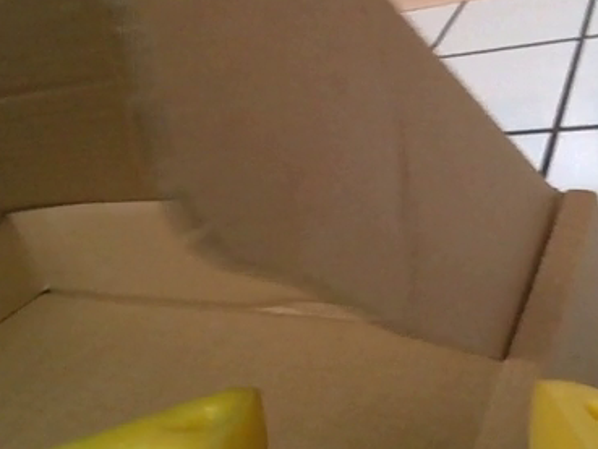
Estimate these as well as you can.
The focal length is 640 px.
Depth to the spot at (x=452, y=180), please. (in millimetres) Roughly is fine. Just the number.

111

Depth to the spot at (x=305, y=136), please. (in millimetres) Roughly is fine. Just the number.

81

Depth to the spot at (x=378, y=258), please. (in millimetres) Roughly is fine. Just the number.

93

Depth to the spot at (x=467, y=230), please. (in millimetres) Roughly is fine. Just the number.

116

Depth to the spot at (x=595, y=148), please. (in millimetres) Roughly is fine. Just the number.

263

